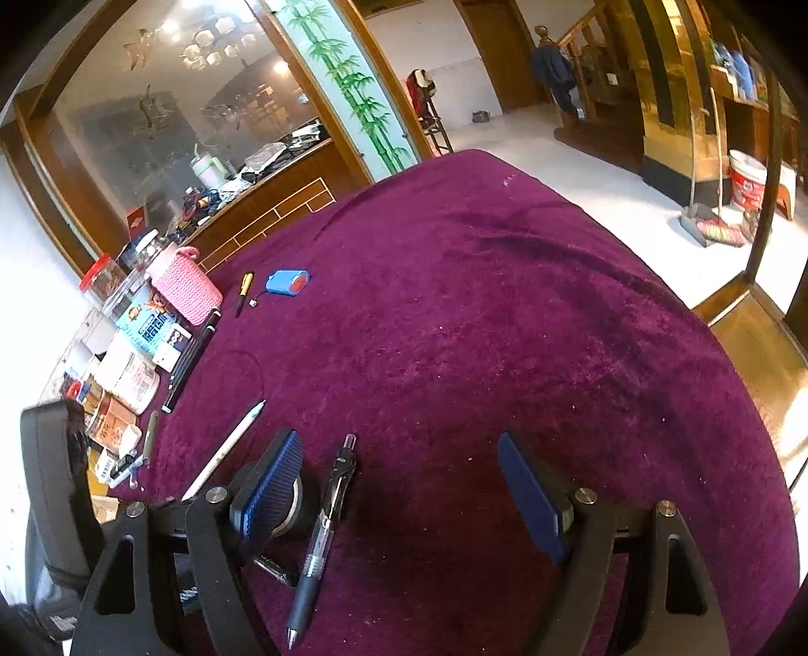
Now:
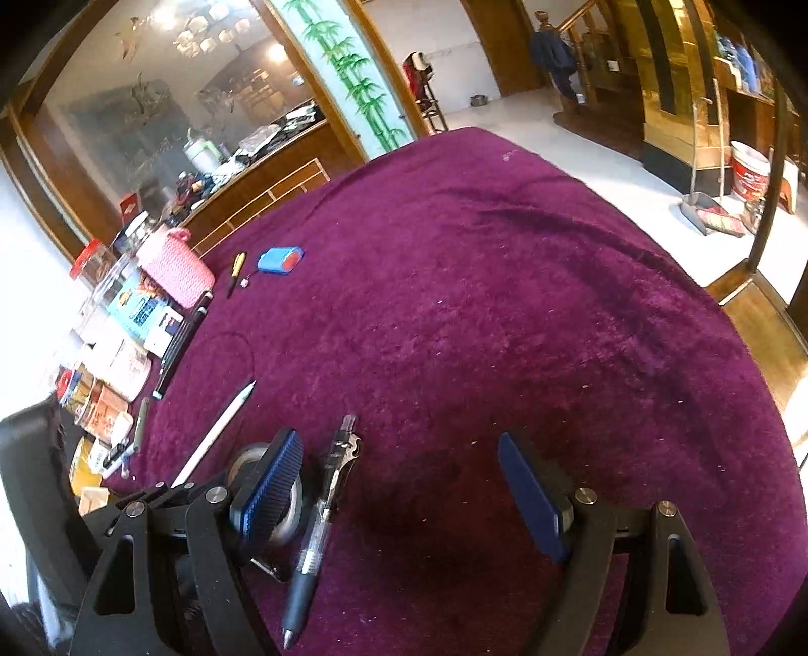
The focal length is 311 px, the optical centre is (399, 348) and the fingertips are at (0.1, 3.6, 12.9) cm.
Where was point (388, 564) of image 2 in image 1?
[392, 570]
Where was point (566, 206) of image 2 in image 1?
[563, 232]
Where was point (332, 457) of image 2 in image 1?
[335, 471]
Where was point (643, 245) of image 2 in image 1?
[634, 270]
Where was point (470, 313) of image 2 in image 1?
[469, 338]
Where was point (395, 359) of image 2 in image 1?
[399, 381]
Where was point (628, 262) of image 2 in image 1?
[619, 287]
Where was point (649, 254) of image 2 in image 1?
[639, 279]
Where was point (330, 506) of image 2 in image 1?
[333, 514]
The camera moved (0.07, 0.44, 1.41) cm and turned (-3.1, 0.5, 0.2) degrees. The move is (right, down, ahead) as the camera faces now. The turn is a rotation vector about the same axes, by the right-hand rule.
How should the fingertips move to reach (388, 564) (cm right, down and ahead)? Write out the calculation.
In image 1: (392, 570)
Lens distortion: too large to triangulate
Depth ≈ 11.9 cm
Right of the camera ≈ -0.5 cm
Down from the camera ≈ 10.1 cm
Offset = (right, down, depth) − fingertips = (-0.5, 10.1, 11.9) − (0.1, 3.6, 12.9) = (-0.6, 6.5, -1.0) cm
Between the fingers? no
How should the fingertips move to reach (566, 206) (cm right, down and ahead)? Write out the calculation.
In image 1: (563, 232)
Lens distortion: too large to triangulate
Depth ≈ 20.1 cm
Right of the camera ≈ 13.2 cm
Down from the camera ≈ -11.2 cm
Offset = (right, down, depth) − fingertips = (13.2, -11.2, 20.1) − (0.1, 3.6, 12.9) = (13.1, -14.8, 7.2) cm
Between the fingers? no
